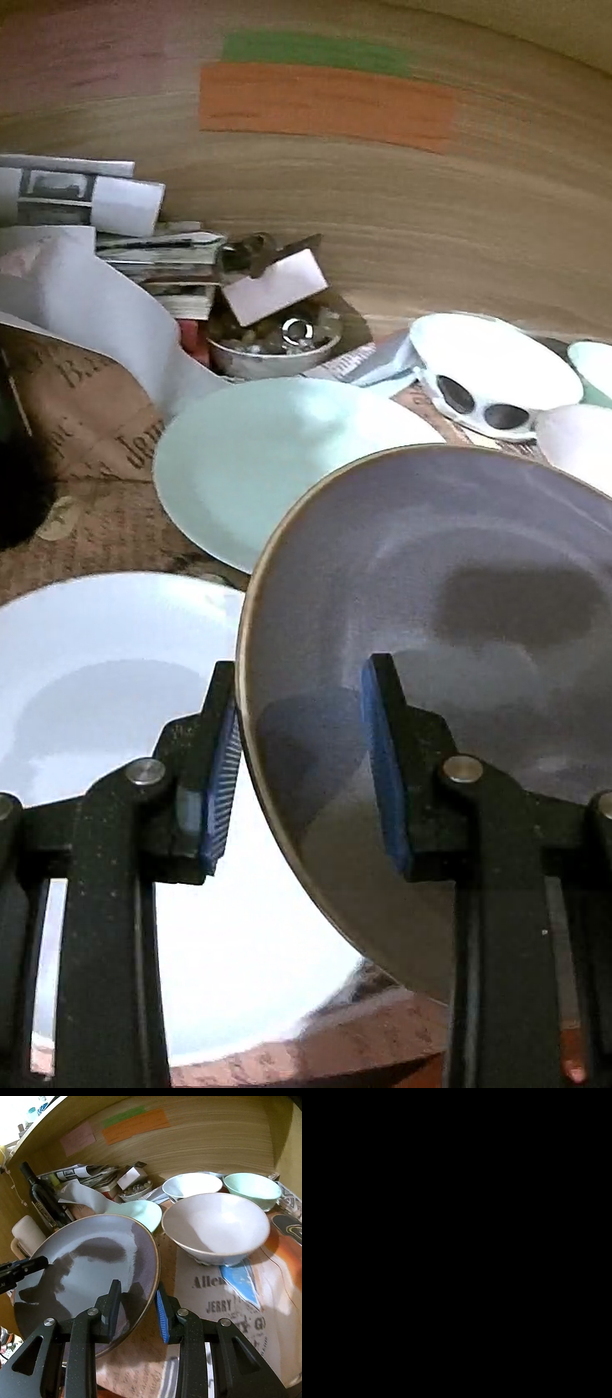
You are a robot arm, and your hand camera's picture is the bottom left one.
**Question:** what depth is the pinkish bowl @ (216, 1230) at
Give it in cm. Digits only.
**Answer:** 22.7

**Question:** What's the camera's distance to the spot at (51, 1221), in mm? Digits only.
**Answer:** 321

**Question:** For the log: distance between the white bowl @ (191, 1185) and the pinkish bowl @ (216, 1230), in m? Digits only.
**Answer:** 0.180

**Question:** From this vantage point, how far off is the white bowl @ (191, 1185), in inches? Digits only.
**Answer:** 13.6

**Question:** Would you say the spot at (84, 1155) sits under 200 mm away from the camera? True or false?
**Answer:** False

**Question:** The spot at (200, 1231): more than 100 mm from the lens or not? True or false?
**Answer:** True

